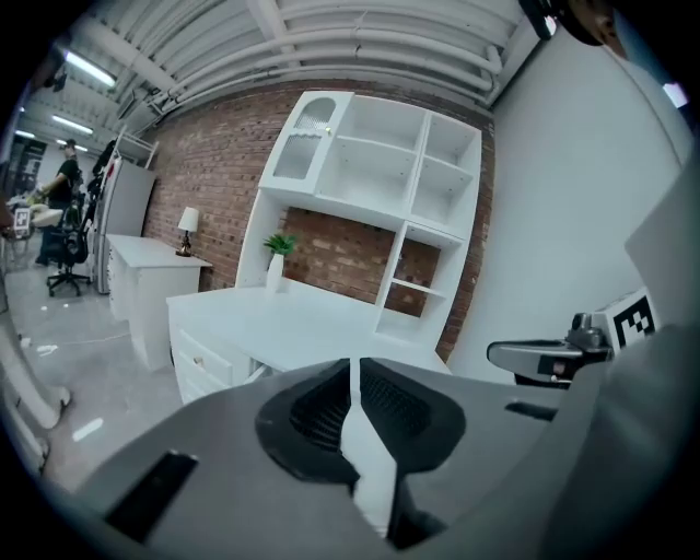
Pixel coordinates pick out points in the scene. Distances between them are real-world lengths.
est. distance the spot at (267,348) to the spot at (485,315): 105.9 centimetres.
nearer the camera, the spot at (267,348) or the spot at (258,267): The spot at (267,348).
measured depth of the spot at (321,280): 101.1 centimetres.
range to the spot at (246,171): 101.2 centimetres.
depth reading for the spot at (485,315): 78.4 centimetres.
